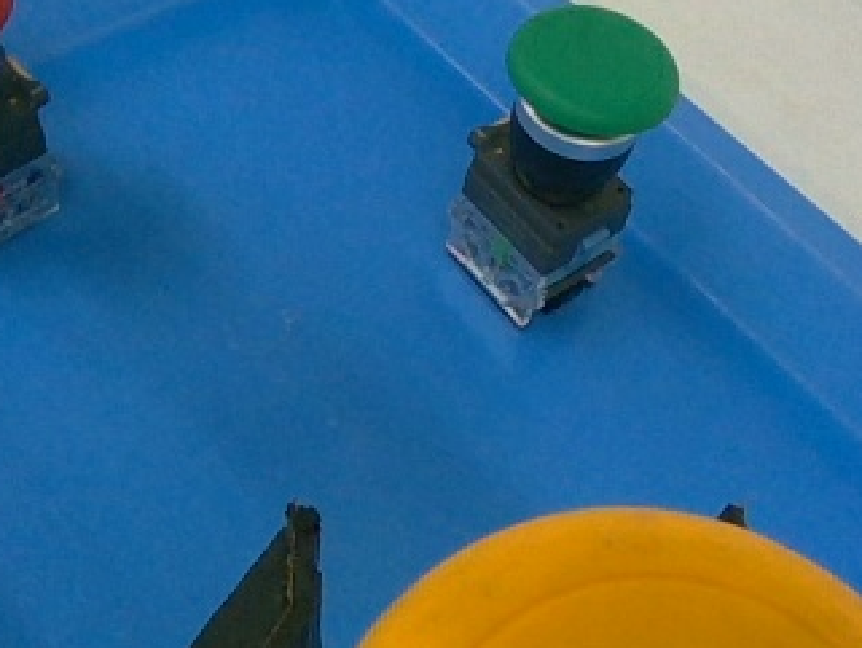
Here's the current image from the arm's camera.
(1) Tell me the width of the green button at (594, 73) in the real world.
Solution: 3.7 cm
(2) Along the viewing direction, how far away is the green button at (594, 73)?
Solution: 23.2 cm
